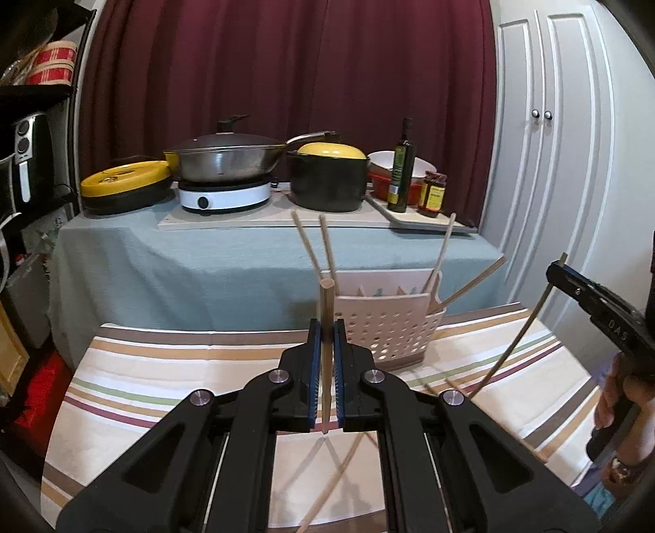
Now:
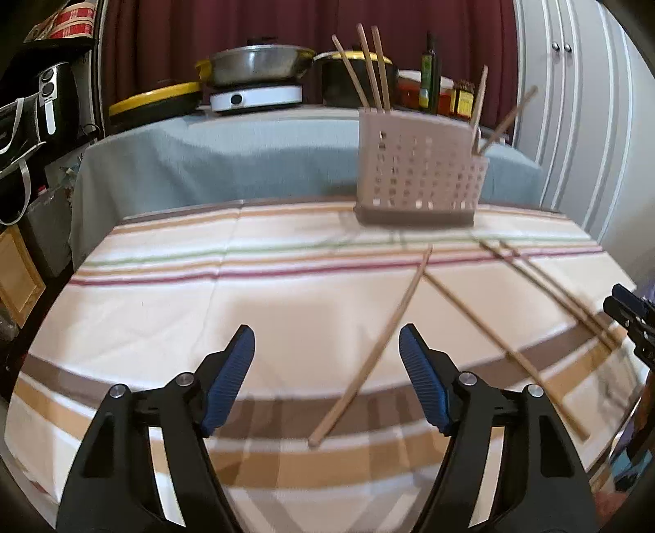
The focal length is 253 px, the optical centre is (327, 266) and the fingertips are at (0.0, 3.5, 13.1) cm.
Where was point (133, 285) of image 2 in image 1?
[128, 424]
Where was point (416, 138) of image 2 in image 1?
[369, 315]
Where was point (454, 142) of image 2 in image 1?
[408, 310]
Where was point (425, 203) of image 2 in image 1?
[377, 357]
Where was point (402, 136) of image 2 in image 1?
[355, 313]
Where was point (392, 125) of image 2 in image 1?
[346, 304]
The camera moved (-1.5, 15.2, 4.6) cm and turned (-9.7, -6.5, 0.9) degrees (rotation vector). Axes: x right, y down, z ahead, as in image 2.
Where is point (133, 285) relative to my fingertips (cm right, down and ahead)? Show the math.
In image 1: (128, 424)
Lens distortion: too large to triangulate
Depth by eye ≈ 22.1 cm
Right of the camera ≈ -21.7 cm
Down from the camera ≈ 2.1 cm
From the fingertips = (right, down, depth) − fingertips = (-21.7, 2.1, 22.1) − (0.0, 3.5, 13.1) = (-21.7, -1.4, 9.0) cm
Between the fingers? no
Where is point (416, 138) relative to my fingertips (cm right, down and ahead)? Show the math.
In image 1: (369, 315)
Lens distortion: too large to triangulate
Depth by eye ≈ 25.0 cm
Right of the camera ≈ 10.2 cm
Down from the camera ≈ -14.5 cm
From the fingertips = (right, down, depth) − fingertips = (10.2, -14.5, 25.0) − (0.0, 3.5, 13.1) = (10.2, -18.0, 11.9) cm
Between the fingers? no
